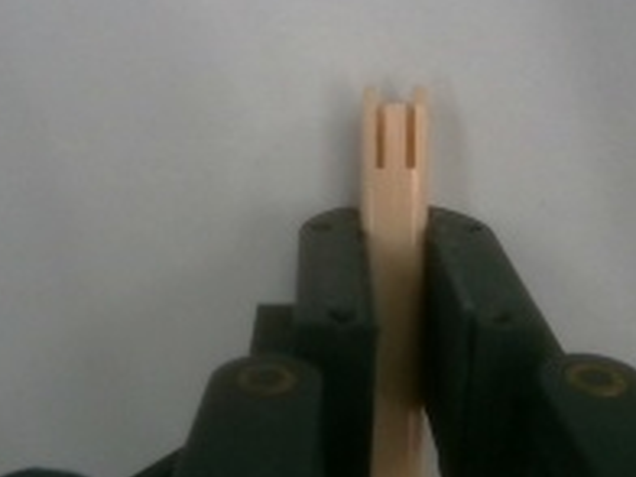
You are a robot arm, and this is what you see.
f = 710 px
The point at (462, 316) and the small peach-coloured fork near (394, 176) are 2.2 cm apart.
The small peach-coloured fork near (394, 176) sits 8.7 cm from the camera.
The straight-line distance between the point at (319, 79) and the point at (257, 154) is 1.5 cm.
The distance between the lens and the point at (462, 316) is 7.3 cm.
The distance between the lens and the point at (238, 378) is 6.9 cm.
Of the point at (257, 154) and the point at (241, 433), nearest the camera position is the point at (241, 433).
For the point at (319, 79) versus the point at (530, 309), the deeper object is the point at (319, 79).
